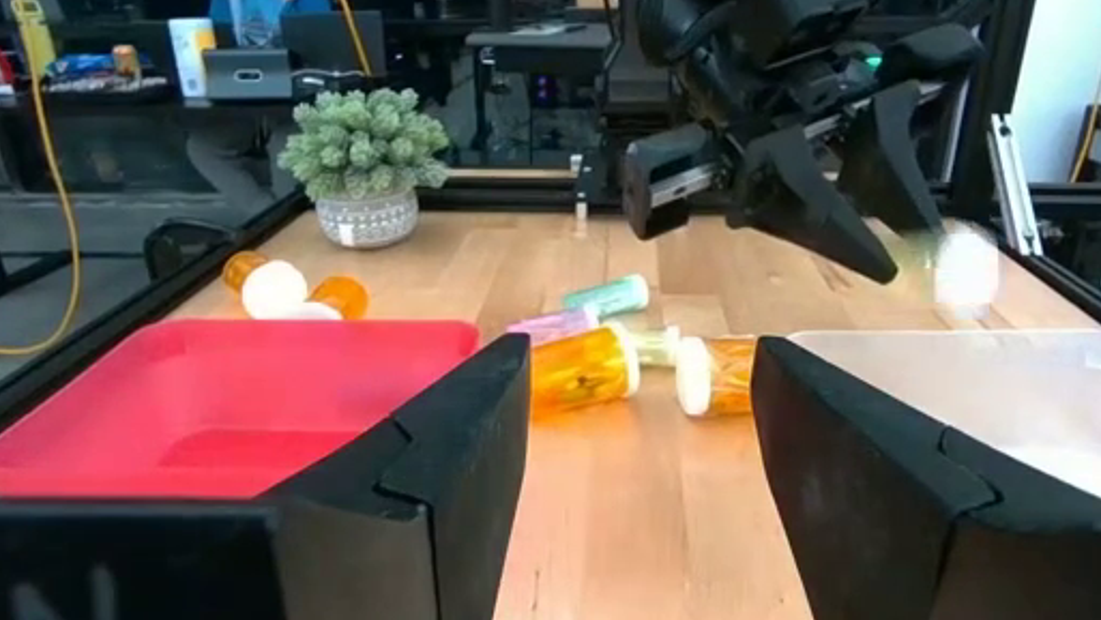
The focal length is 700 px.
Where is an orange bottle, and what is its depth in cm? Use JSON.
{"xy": [584, 367], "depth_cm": 40.6}
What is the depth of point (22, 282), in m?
2.608
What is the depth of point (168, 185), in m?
3.491
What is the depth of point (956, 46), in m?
0.332
